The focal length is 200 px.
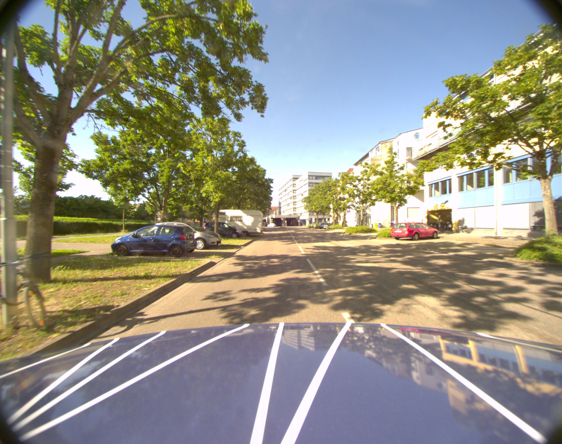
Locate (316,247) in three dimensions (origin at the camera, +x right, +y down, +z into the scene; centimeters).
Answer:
(225, 153, 1293)

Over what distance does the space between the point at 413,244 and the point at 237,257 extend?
12.1m

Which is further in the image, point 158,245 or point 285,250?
point 285,250

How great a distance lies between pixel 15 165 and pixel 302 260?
20304 millimetres

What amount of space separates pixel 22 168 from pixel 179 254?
48.8ft

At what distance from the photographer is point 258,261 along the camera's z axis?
348 inches

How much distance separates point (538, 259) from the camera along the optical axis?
6.78m

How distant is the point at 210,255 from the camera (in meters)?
10.2

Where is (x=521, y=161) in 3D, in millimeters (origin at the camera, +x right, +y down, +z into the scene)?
(17849, -4690, 14737)

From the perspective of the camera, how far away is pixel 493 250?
415 inches

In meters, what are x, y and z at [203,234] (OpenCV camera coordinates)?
(-4.56, 0.62, 11.46)

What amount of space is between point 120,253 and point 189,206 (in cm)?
2650

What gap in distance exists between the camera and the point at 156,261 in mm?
8207

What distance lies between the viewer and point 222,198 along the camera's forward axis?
42.6 ft

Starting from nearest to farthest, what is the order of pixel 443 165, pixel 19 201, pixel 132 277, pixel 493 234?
1. pixel 132 277
2. pixel 443 165
3. pixel 493 234
4. pixel 19 201

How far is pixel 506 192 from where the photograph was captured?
620 inches

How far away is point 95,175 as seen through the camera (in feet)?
51.9

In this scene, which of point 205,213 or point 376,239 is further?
point 205,213

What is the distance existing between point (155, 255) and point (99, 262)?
1.84 meters

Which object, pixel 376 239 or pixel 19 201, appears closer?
pixel 376 239

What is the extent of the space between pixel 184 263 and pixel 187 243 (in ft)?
5.24

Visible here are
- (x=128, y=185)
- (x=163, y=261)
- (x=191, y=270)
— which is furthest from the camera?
(x=128, y=185)

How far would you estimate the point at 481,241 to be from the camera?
45.1 feet
